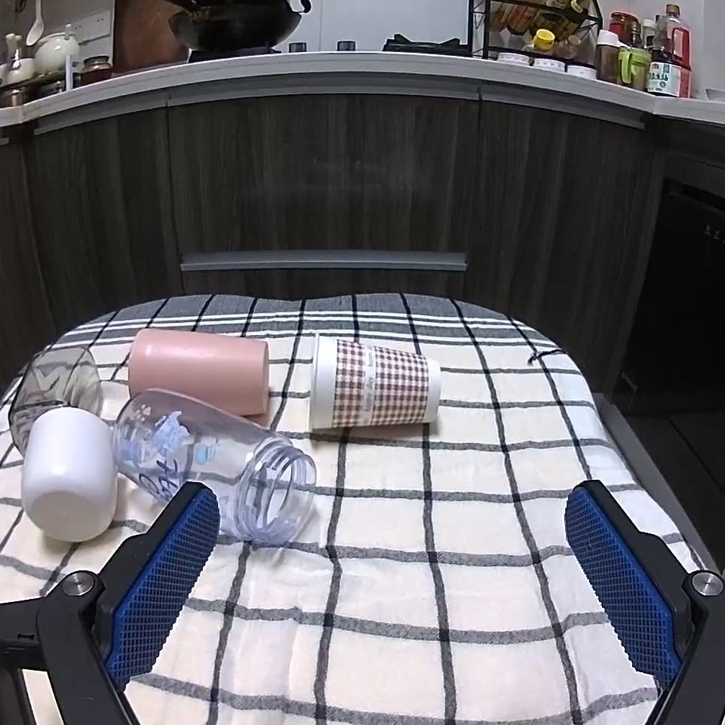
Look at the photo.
<question>Which fits the blank to make this true, closer to or farther from: 'the plain white cup seen at x=68, y=478 is ___ the camera than the pink cup seen at x=219, y=369'?
a. closer to b. farther from</question>
<answer>a</answer>
<question>Suppose a haze effect is added that grows stronger toward the top of the picture; which of the pink cup seen at x=219, y=369 or the plain white cup seen at x=68, y=478 looks hazier?
a. the pink cup b. the plain white cup</question>
<answer>a</answer>
<question>If the pink cup seen at x=219, y=369 and the plain white cup seen at x=68, y=478 traded places in a tray, with the plain white cup seen at x=68, y=478 moving to where the pink cup seen at x=219, y=369 is, which way in the image would the plain white cup seen at x=68, y=478 move, right or left?
a. right b. left</question>
<answer>a</answer>
<question>When passing the paper cup seen at x=361, y=382 over to the pink cup seen at x=219, y=369, does the object travel rightward in the photo?
a. no b. yes</question>
<answer>a</answer>
<question>If both were identical tools, which would look larger to this wrist camera, the pink cup seen at x=219, y=369 or the plain white cup seen at x=68, y=478?
a. the plain white cup b. the pink cup</question>
<answer>a</answer>
<question>Seen from the reverse side of a transparent slide of this photo, which side of the paper cup seen at x=361, y=382 is the plain white cup seen at x=68, y=478 on: right or left?
a. right b. left</question>
<answer>a</answer>
